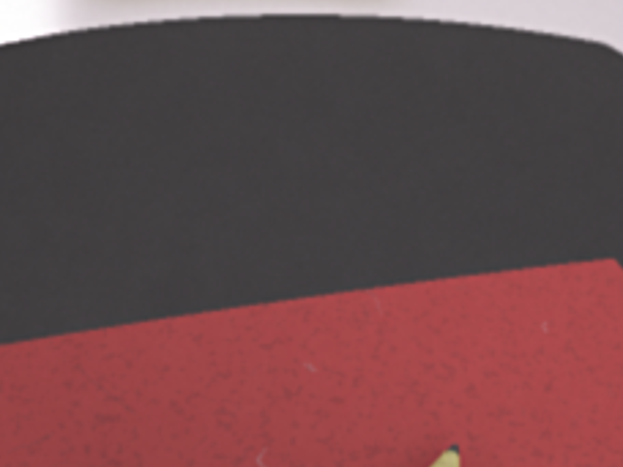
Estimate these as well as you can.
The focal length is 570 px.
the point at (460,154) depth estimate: 246 cm
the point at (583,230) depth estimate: 204 cm
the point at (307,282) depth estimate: 166 cm
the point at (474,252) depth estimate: 185 cm
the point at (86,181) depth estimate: 208 cm
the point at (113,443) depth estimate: 16 cm
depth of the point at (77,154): 226 cm
